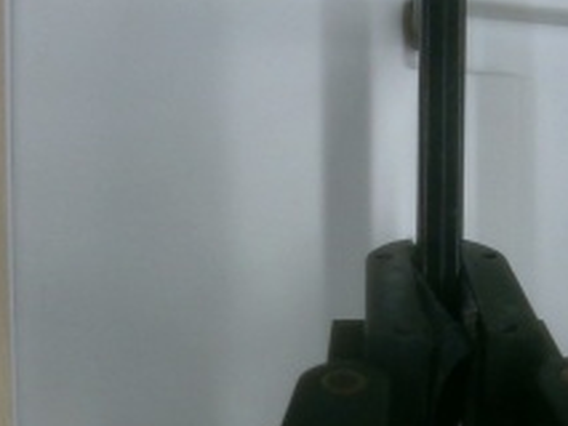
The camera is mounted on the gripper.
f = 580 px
- camera distance difference the surface at (153, 161) vs the handle at (441, 129): 186 millimeters
- depth reading for the surface at (409, 14): 282 millimeters
- camera-to-surface at (550, 294) distance: 288 millimeters
- measured distance the handle at (441, 129) to the surface at (409, 14): 202 millimeters
- the surface at (470, 153) depth from viewpoint: 285 millimeters
- the surface at (550, 294)–the surface at (33, 227) distance: 257 millimeters
- spatial distance the surface at (193, 65) to the surface at (204, 336): 130 millimeters
- the surface at (204, 336) observed depth: 290 millimeters
